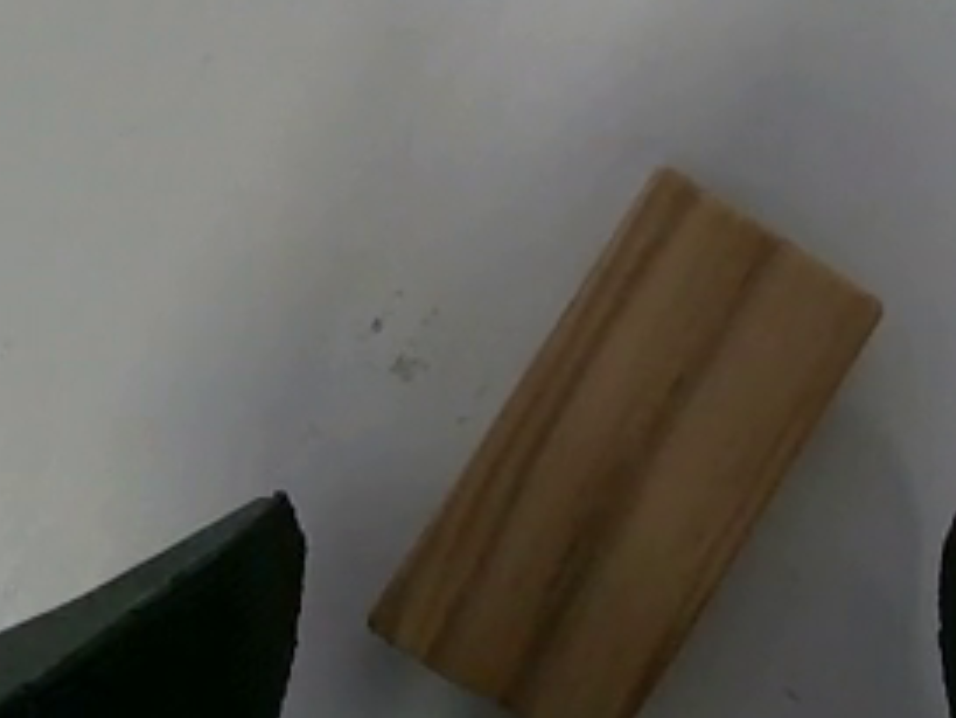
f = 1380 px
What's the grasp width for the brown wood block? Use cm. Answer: approximately 2.9 centimetres
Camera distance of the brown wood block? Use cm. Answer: approximately 14.7 centimetres
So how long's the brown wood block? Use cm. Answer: approximately 5.9 centimetres
